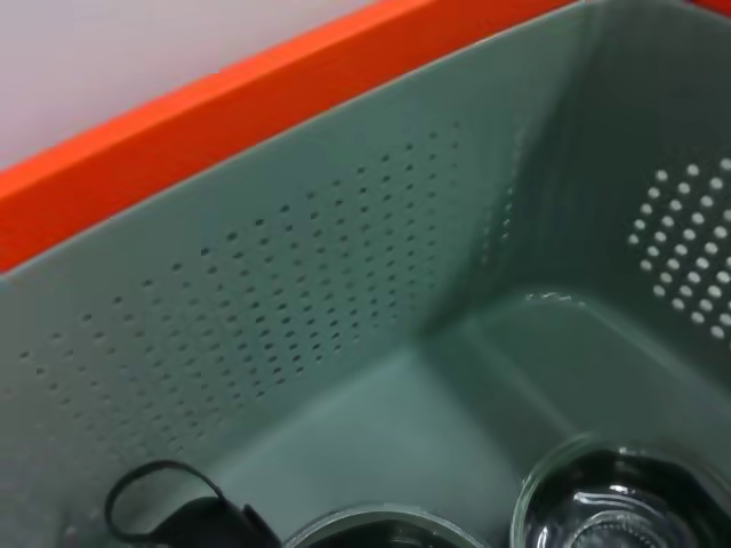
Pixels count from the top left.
Give me the range from the camera to the surface at (447, 137).
Answer: 25.8 cm.
Checking: how far is the surface at (683, 115) from my camera right now?
Answer: 26.4 cm.
Along the viewing direction, how far away is the surface at (531, 392)?
Answer: 34.9 cm.
